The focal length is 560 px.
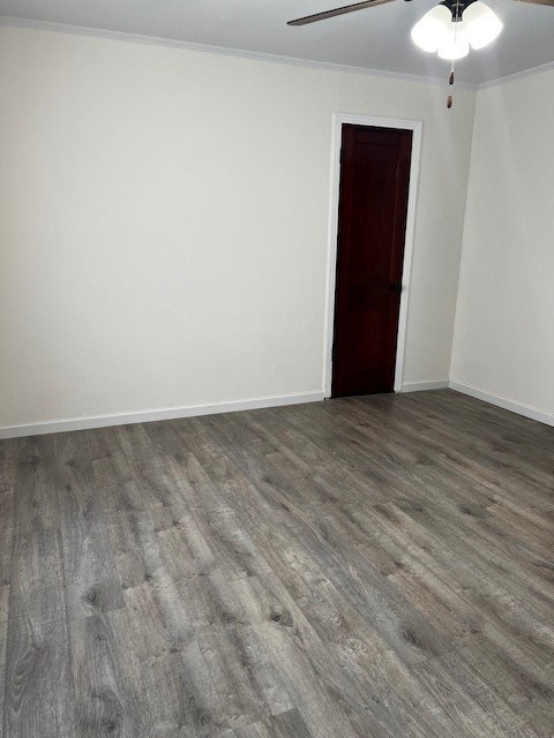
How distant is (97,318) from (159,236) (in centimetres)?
77

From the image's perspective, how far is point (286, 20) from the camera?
347cm

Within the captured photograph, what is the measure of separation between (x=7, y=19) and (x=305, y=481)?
3.47 meters

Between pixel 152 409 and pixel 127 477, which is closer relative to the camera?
pixel 127 477

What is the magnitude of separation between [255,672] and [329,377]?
3.30 meters

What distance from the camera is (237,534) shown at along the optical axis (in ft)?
9.37

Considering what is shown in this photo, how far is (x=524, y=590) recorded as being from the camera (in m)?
2.45

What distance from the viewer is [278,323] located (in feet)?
15.6

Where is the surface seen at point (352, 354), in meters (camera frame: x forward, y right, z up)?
(5.16, 0.69, 0.13)

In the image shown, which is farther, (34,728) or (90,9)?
(90,9)

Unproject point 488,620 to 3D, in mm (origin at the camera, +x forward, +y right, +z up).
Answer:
(2262, 851, -1013)

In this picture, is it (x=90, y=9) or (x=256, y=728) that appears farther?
(x=90, y=9)

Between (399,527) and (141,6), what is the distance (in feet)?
10.9

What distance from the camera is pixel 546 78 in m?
4.37

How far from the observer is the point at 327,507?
316 centimetres

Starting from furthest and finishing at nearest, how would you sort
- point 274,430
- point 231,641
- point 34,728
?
point 274,430
point 231,641
point 34,728

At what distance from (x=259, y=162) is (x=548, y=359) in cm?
282

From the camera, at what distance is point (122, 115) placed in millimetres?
3953

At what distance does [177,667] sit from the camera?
6.53 feet

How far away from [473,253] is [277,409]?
2354 millimetres

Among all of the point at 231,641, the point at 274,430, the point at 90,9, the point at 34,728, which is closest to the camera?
the point at 34,728

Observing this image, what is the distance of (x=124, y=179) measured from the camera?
404cm

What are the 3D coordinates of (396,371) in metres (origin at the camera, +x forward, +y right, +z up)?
(5.36, 1.14, -0.03)
